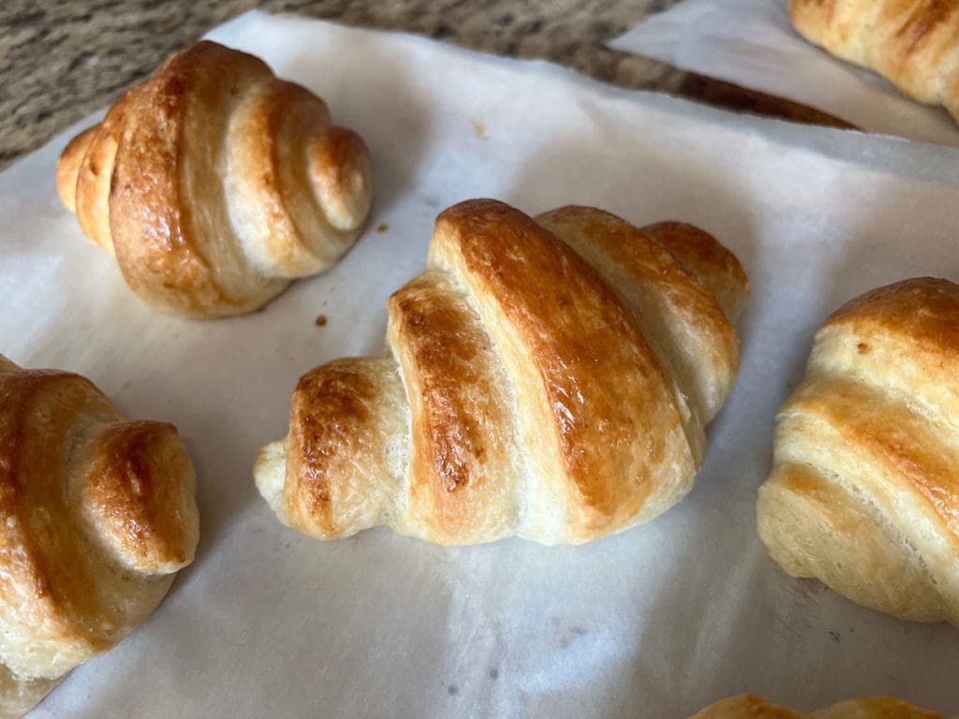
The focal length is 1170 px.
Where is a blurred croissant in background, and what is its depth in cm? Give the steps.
Location: (217, 183)
Opposite edges: (56, 180), (370, 188)
Apparent size = √((370 − 56)² + (188 − 180)²) = 314 px
Physical size ≈ 8.9 cm
Distance = focal length × physical size / apparent size = 1170 × 8.9 / 314 = 33.2 cm
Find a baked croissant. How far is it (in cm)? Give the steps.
Location: (519, 384)
Opposite edges: (266, 498), (745, 284)
Apparent size = √((745 − 266)² + (498 − 284)²) = 525 px
Physical size ≈ 12.3 cm
Distance = focal length × physical size / apparent size = 1170 × 12.3 / 525 = 27.4 cm
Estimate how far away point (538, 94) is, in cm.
38.0
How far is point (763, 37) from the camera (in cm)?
38.2
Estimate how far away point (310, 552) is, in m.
0.296
